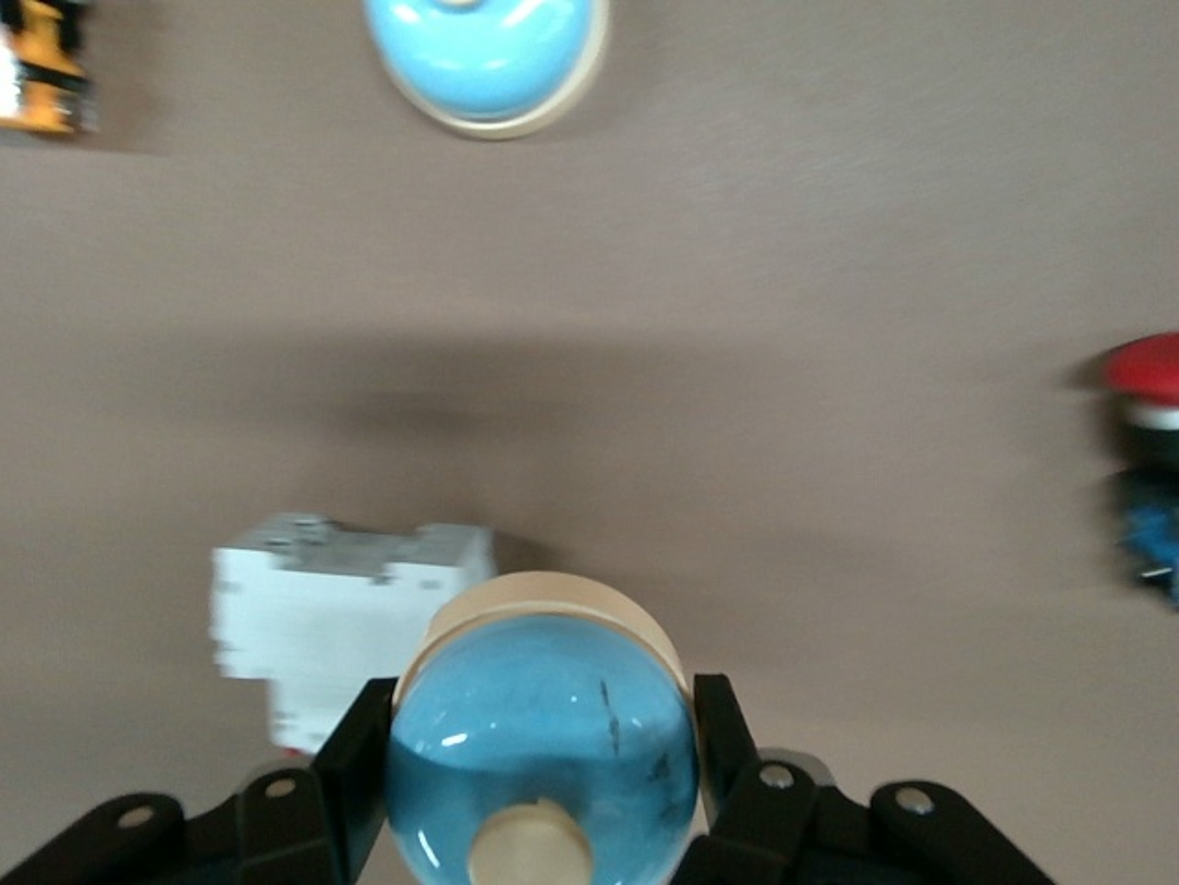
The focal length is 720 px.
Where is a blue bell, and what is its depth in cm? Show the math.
Position in the image: (492, 69)
Endpoints: (387, 69), (595, 69)
Apparent span = 595 - 387 = 208 px
True span ≈ 5.7 cm
Distance = focal length * true span / apparent span = 720 * 5.7 / 208 = 19.7 cm
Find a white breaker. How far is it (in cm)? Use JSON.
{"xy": [325, 607], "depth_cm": 20.9}
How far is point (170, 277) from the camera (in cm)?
22.6
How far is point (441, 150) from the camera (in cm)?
21.0
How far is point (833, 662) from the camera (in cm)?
23.8
